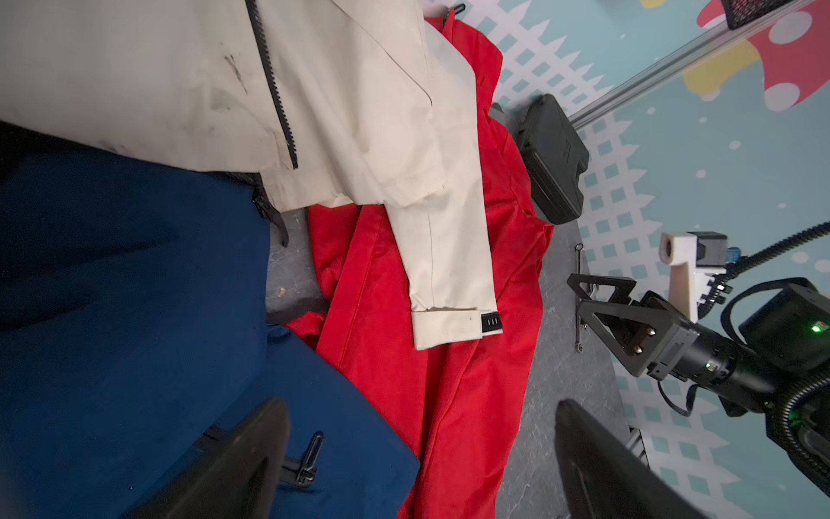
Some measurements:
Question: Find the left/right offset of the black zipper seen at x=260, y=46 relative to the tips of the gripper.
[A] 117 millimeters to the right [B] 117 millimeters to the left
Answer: [B] 117 millimeters to the left

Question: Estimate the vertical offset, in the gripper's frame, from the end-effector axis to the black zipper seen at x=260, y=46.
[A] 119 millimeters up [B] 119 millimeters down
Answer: [A] 119 millimeters up

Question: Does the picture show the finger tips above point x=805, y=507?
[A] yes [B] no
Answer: [A] yes

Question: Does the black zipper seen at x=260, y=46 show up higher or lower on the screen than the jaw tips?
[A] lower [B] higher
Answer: [B] higher

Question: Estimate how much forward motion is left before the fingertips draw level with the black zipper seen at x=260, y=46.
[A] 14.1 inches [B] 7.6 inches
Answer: [B] 7.6 inches

